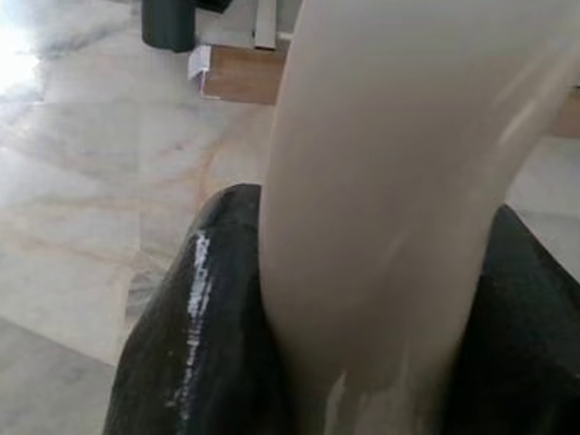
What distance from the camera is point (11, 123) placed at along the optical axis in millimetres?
1097

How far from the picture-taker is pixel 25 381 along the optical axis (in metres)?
0.78

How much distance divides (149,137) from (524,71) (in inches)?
42.55

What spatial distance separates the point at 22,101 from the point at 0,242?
0.36 metres

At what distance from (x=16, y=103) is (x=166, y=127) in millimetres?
294

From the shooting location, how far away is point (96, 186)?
1017 mm

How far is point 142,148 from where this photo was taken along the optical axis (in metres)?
1.10

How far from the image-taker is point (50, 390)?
0.77 metres

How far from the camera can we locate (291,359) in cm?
6.7

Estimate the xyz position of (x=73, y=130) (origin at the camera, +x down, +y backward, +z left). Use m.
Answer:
(-0.164, -1.109, 0.409)

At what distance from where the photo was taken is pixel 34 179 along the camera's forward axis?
1009 mm

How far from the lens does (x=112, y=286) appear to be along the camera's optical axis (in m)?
0.89

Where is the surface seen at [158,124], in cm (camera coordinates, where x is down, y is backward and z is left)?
(-18.1, -115.5, 25.6)

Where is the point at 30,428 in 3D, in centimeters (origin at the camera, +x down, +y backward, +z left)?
(26.5, -73.7, 32.6)

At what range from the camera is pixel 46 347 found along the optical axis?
0.81 m
